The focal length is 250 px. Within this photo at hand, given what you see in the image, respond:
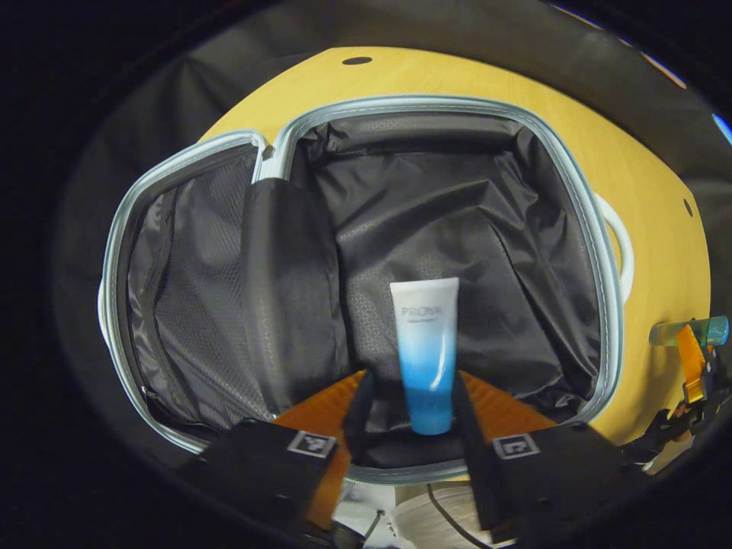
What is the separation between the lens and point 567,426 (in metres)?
0.05

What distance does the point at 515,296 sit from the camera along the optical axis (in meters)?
0.18

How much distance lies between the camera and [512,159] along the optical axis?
186 mm

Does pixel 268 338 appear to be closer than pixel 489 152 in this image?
Yes

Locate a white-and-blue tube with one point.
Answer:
[426, 343]

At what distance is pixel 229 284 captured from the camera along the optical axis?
15.2 cm

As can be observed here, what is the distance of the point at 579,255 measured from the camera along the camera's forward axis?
0.13m

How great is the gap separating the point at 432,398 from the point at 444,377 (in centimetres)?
2.0

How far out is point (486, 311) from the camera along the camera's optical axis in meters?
0.18

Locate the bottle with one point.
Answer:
[715,331]

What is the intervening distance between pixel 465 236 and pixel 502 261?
0.04 metres

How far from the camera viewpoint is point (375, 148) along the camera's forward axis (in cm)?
19.5

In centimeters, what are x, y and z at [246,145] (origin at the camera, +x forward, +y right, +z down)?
(16.7, -11.1, -12.5)

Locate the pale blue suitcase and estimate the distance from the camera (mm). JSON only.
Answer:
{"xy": [608, 259], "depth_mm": 111}

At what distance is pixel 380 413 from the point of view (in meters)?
0.17

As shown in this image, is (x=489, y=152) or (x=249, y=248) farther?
(x=489, y=152)

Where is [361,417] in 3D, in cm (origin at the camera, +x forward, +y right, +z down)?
(10.4, -0.6, 8.1)

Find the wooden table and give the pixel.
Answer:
[662, 221]

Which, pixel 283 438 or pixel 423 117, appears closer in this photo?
pixel 283 438

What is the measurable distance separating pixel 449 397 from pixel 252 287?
0.15 meters

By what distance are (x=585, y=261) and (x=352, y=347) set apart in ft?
0.65
